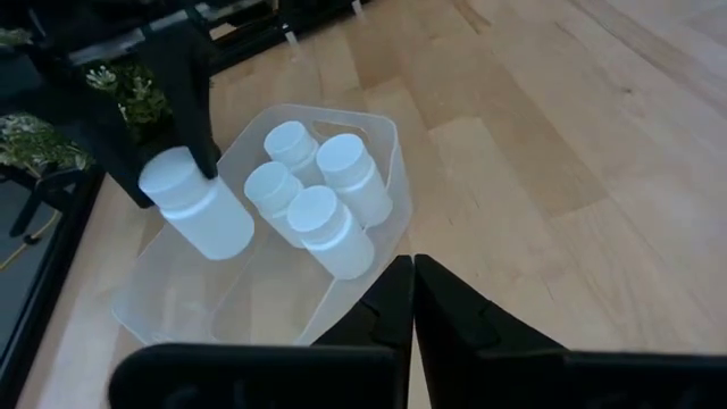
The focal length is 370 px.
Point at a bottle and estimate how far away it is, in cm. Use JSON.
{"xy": [200, 206], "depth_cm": 21.2}
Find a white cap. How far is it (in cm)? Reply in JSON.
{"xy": [175, 185], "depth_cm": 20.2}
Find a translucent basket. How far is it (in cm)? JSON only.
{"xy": [264, 297], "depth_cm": 30.0}
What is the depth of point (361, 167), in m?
0.258
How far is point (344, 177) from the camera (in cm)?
25.7
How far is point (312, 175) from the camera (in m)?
0.303
